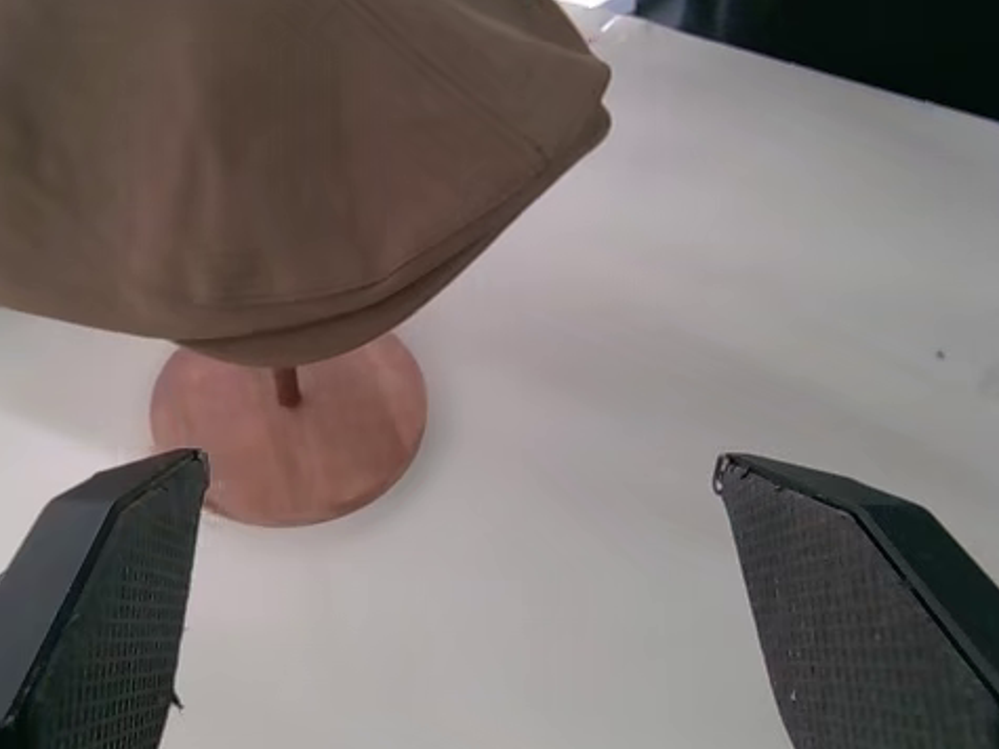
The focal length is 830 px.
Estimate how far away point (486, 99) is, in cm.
21.6
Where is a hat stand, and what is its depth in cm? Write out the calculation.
Pixel: (310, 442)
Edges: (157, 443), (424, 424)
Size in the image = sqrt((424 - 157)^2 + (443 - 424)^2) = 268 px
Physical size ≈ 12.9 cm
Depth = focal length * physical size / size in the image = 830 * 12.9 / 268 = 40.0 cm
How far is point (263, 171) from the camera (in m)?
0.22
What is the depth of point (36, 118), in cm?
22.4
